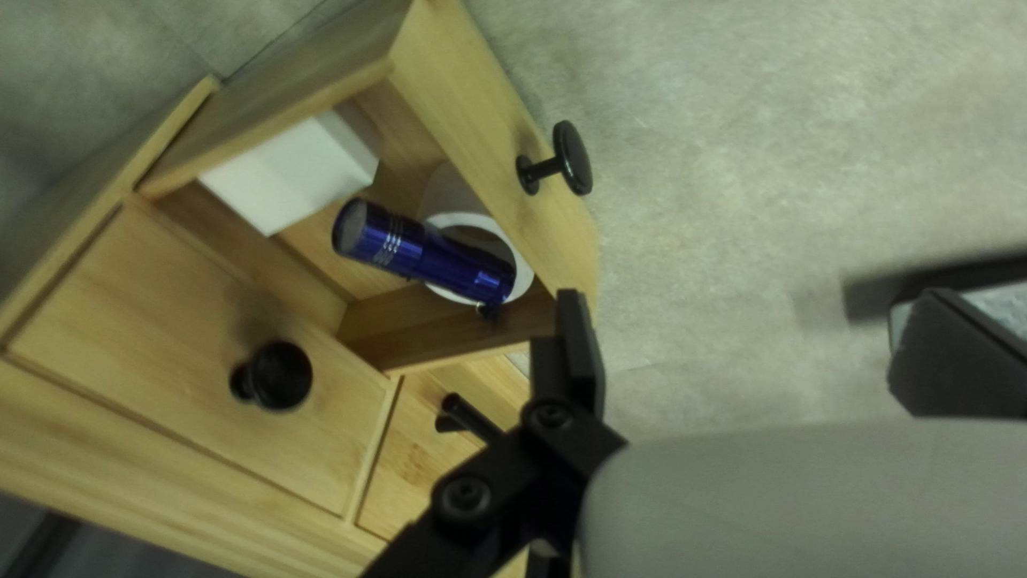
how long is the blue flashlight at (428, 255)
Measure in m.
0.086
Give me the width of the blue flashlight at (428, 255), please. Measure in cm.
2.3
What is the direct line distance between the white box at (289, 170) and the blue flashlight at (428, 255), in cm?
6.6
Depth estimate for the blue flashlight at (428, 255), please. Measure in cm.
24.2
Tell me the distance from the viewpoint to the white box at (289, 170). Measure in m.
0.235
